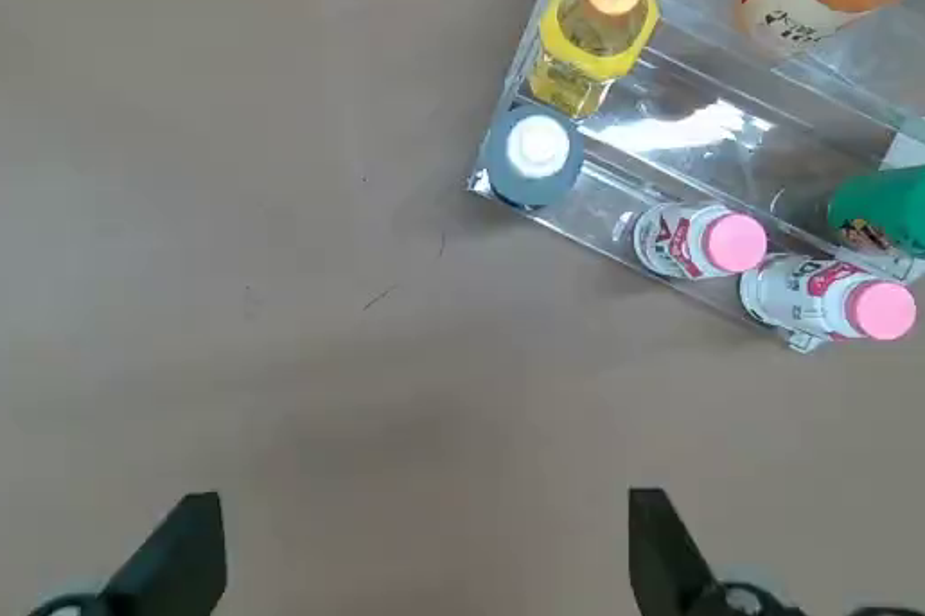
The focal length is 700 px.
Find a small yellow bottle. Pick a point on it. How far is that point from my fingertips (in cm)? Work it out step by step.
Where the fingertips would meet: pixel (433, 494), depth ~ 15.6 cm
Small yellow bottle: pixel (602, 15), depth ~ 35.2 cm
Ahead = object depth - fingertip depth = 35.2 - 15.6 = 19.6 cm
Right of the fingertips ~ 7.5 cm
Down from the fingertips ~ -17.4 cm
Straight-line distance = sqrt(ahead**2 + right**2 + down**2) = sqrt(19.6**2 + 7.5**2 + (-17.4)**2) = 27.3 cm
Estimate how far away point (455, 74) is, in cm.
65.9
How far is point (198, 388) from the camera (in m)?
0.68
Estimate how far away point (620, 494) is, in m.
0.67
